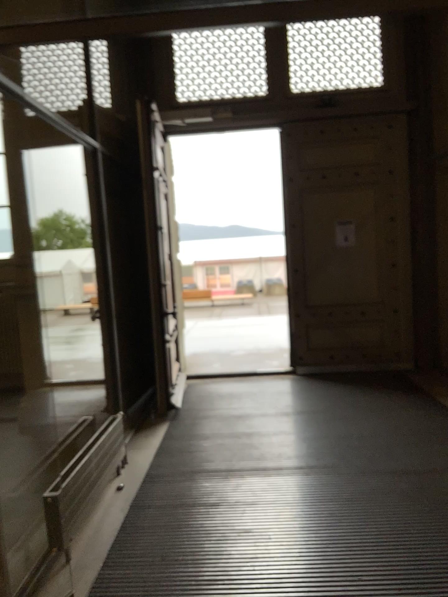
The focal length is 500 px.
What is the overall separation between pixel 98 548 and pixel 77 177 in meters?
3.16

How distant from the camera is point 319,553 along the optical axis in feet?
7.99

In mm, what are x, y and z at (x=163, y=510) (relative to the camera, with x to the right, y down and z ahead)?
(-357, 1240, 2918)

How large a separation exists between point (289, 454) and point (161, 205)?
237cm

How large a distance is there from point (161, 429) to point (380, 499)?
6.47 ft

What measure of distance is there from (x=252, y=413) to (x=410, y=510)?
1917 millimetres

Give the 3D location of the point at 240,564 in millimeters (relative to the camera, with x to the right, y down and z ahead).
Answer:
(73, 1267, 2385)

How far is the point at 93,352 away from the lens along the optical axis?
462 cm

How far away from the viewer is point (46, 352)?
462 cm

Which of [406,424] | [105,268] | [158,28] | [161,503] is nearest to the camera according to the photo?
[158,28]

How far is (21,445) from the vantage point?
13.3 feet

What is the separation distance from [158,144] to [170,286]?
4.20 feet

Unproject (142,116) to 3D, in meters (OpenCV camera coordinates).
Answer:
(-0.72, -1.57, 4.38)

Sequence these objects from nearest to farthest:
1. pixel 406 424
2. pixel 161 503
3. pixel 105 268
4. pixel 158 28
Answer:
pixel 158 28, pixel 161 503, pixel 406 424, pixel 105 268

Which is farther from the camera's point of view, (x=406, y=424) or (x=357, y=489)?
(x=406, y=424)

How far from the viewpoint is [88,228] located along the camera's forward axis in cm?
462

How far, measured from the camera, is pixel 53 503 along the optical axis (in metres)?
2.36

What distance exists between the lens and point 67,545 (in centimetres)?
252

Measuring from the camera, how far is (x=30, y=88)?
4355 millimetres

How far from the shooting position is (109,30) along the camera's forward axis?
1.83 meters

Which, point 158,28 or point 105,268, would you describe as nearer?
point 158,28

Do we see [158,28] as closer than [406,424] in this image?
Yes

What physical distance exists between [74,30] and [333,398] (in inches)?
154
